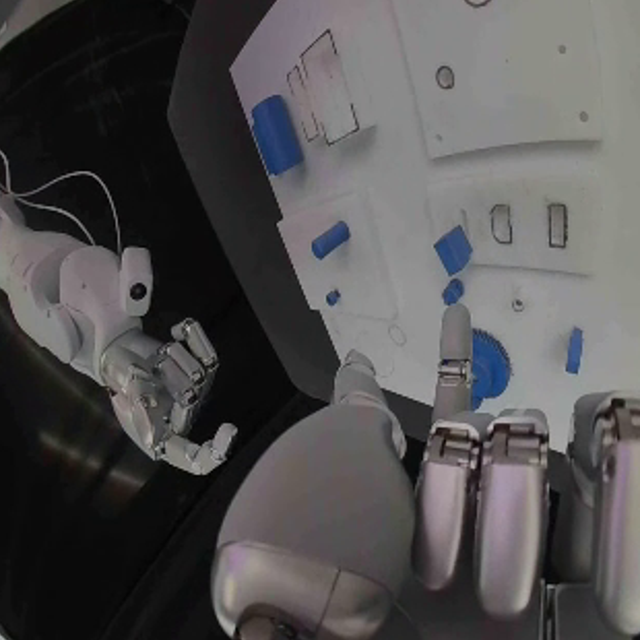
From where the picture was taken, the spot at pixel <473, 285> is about 19.9 centimetres away.
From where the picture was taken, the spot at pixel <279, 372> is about 125.8 centimetres away.
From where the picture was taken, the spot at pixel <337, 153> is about 24.6 centimetres away.
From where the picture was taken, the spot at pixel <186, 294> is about 100.7 centimetres away.
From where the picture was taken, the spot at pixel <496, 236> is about 16.0 centimetres away.
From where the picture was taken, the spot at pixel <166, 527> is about 100.4 centimetres away.
